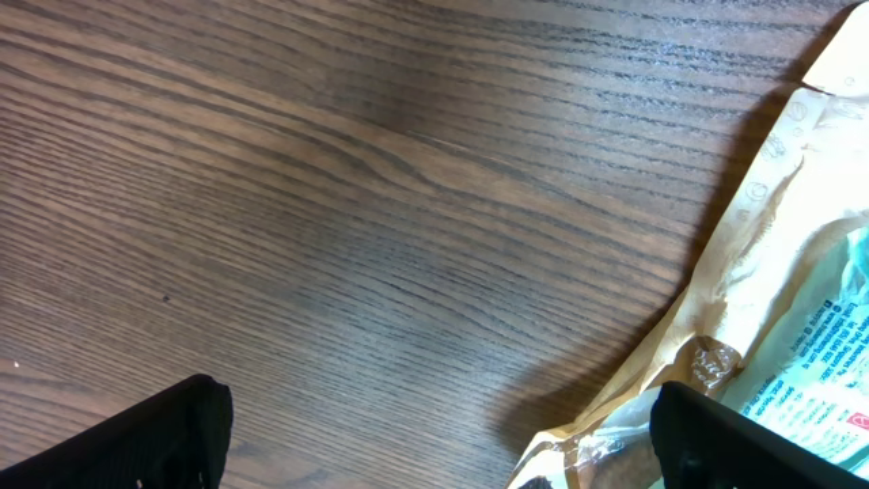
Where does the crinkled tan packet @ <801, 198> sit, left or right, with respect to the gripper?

Right

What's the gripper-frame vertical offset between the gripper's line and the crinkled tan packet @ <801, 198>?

25 mm up

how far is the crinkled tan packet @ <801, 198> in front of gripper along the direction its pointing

59 mm

